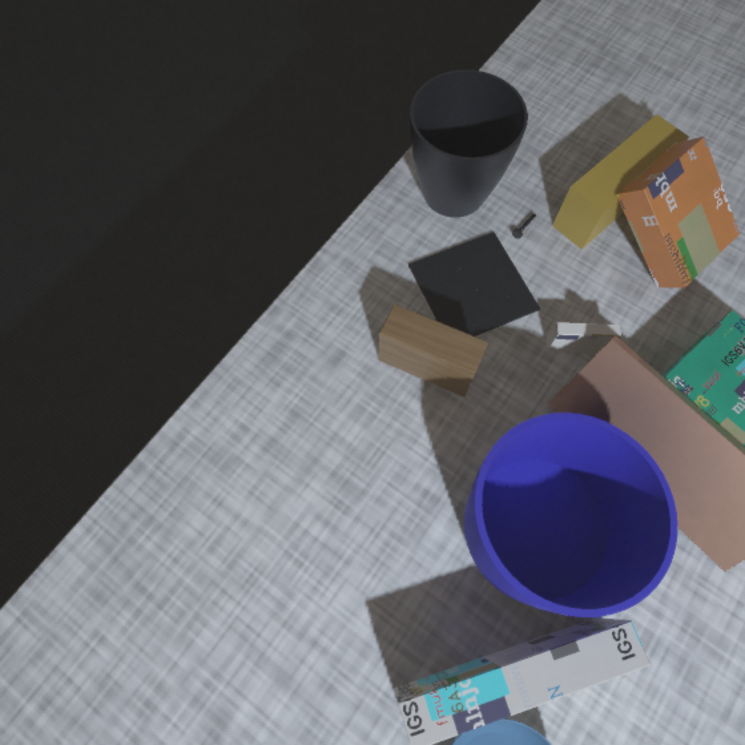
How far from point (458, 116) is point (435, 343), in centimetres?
23.1
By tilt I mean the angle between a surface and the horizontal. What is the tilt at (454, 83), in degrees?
86
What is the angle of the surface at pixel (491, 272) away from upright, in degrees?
90
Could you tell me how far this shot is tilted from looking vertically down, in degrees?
22
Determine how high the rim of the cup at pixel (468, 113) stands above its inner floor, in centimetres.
9.1
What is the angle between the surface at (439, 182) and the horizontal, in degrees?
80
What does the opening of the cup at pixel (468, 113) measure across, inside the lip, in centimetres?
9.2
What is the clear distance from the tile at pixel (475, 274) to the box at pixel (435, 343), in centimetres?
1.0
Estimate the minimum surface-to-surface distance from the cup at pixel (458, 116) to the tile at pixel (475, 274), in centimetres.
2.6
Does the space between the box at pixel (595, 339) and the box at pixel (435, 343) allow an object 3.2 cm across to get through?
yes
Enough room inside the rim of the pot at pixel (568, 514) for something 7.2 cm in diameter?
yes
